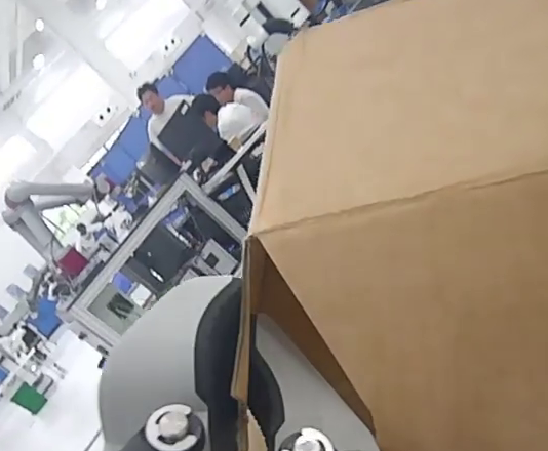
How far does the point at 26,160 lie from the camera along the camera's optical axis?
6.775 m

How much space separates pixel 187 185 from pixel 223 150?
0.353 metres

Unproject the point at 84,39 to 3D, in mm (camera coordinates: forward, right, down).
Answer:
(6456, -2371, -2315)

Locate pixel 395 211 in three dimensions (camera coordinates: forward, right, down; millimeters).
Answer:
(97, 23, -2)

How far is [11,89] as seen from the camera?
22.865 feet

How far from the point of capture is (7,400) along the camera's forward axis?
6.319 meters

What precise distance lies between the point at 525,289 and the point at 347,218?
0.036 m

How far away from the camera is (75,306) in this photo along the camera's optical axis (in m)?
2.837

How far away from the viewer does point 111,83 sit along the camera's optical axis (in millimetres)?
6492

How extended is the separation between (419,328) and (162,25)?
783.5cm

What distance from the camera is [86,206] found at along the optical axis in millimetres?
3839

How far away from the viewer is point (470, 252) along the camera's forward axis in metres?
0.095

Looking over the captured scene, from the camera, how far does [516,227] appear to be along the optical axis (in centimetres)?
9.2

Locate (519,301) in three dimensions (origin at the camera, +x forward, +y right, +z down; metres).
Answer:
(0.095, 0.047, 0.014)

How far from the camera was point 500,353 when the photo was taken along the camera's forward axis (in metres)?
0.096
